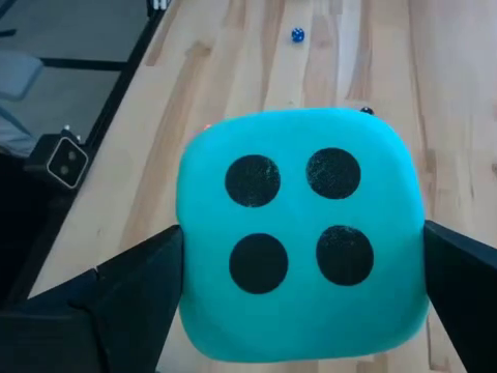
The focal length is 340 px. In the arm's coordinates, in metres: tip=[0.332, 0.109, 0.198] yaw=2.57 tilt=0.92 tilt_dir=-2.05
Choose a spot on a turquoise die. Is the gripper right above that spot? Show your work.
Turquoise die: at (300, 207)
Going straight down, the gripper lands at: (308, 242)
Gap right in the picture ≈ -0.002 m
Gap up in the picture ≈ 0.006 m
Picture right, in the arm's axes = (cos(yaw), sin(yaw)) = (cos(2.57), sin(2.57)) = (-0.841, 0.541)
Picture up, in the arm's axes = (-sin(yaw), cos(yaw)) = (-0.541, -0.841)
Move = gap right · picture right + gap up · picture up = -0.002 · (-0.841, 0.541) + 0.006 · (-0.541, -0.841) = (-0.002, -0.006) m
New position = tip + move = (0.332, 0.109) + (-0.002, -0.006) = (0.330, 0.103) m
Distance to move = √((-0.002)² + (-0.006)²) = 0.006 m
Lined up (within 0.02 m)? 0.006 < 0.02, so yes
